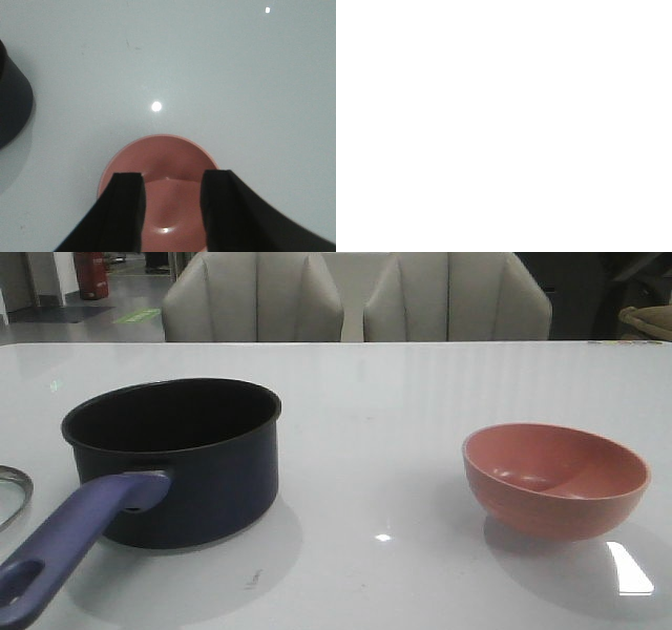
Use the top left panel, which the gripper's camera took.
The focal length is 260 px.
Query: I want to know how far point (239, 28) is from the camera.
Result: Approximately 18.1 in.
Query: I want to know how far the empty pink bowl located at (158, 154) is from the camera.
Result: Approximately 12.4 in.
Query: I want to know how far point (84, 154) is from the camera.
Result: Approximately 13.8 in.
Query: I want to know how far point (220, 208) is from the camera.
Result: Approximately 3.7 in.
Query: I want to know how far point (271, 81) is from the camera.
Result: Approximately 15.9 in.
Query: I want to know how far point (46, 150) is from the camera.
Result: Approximately 14.0 in.
